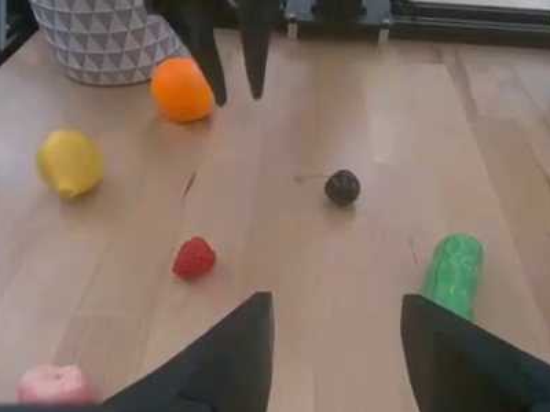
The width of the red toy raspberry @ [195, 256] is 2.3 cm.
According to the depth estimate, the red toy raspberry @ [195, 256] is 27.6 cm from the camera.
